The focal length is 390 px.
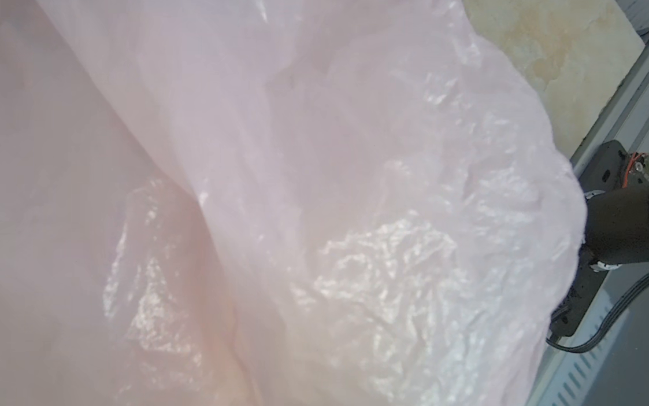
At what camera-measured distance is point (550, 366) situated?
37.7 centimetres

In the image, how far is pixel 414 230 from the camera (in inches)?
4.63

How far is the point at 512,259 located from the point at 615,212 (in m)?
0.314

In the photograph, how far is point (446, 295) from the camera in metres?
0.122

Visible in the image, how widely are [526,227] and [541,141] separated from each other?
3.0cm

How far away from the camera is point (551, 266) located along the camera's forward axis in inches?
5.75

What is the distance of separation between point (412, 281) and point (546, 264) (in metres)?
0.055

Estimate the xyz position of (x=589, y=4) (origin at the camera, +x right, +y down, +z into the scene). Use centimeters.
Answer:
(28.6, -20.5, 52.0)

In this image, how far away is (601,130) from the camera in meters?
0.482

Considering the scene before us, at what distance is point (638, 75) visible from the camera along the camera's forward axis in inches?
21.24

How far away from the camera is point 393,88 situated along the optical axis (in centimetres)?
12.2

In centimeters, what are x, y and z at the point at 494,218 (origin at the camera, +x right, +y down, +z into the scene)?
(5.1, 0.5, 13.4)

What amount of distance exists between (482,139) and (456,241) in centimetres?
3.3

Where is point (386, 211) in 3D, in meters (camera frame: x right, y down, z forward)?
(0.016, 0.003, 0.114)

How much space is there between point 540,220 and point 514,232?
1.3 cm

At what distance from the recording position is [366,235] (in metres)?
0.111

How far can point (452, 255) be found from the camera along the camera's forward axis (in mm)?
124

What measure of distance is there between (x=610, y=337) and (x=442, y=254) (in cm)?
39.1
